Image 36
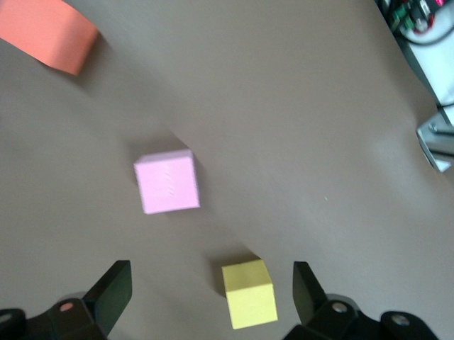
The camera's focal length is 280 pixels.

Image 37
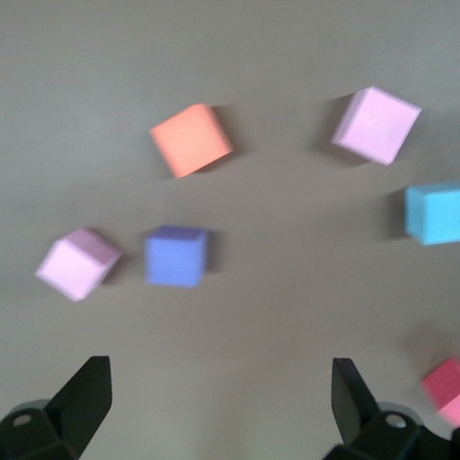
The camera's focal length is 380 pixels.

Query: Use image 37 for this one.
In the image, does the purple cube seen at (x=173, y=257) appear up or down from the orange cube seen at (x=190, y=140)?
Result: Down.
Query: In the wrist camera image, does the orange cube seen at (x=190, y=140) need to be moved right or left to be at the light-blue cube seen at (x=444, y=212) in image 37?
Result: Right.
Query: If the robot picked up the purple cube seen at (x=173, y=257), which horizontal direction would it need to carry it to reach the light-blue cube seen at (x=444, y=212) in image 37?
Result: Right.
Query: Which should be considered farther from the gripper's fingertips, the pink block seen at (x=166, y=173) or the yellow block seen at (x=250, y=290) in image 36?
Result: The yellow block.
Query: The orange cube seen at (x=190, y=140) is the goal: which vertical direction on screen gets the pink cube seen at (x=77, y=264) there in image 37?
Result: Up.
